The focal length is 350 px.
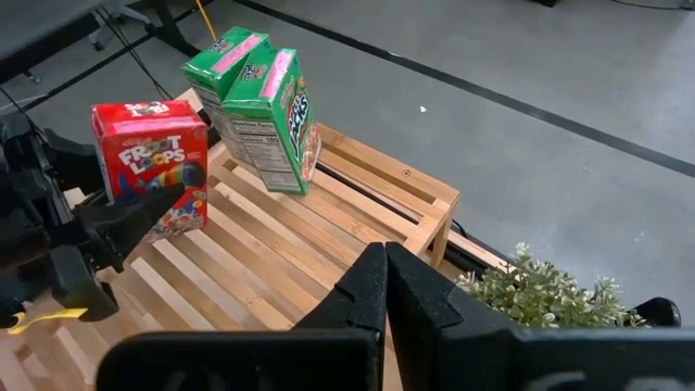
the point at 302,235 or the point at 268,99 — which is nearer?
the point at 268,99

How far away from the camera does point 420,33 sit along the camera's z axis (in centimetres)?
228.7

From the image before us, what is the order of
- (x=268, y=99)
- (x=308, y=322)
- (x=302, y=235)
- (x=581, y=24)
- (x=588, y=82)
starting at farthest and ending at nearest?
1. (x=581, y=24)
2. (x=588, y=82)
3. (x=302, y=235)
4. (x=268, y=99)
5. (x=308, y=322)

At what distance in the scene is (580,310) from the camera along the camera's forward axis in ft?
0.714

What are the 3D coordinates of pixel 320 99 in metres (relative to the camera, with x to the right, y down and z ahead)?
(-0.192, -0.550, 2.026)

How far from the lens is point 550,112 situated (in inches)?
70.77

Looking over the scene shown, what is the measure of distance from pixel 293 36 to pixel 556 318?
8.339 feet

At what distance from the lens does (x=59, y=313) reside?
0.687 ft

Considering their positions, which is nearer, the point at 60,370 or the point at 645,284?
the point at 60,370

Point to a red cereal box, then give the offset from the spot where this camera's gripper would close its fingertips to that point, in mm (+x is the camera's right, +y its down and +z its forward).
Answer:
(153,163), offset (-155, -42, 144)

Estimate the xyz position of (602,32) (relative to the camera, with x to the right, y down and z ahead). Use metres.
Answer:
(1.511, -0.997, 2.134)

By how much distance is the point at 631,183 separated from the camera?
4.993 feet

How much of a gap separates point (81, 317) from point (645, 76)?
99.12 inches

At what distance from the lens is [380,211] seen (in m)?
0.344

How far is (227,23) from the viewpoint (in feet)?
8.539

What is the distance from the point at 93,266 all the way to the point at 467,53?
2263mm

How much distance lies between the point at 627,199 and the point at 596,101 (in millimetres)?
610

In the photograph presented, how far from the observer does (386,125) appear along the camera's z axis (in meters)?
1.857
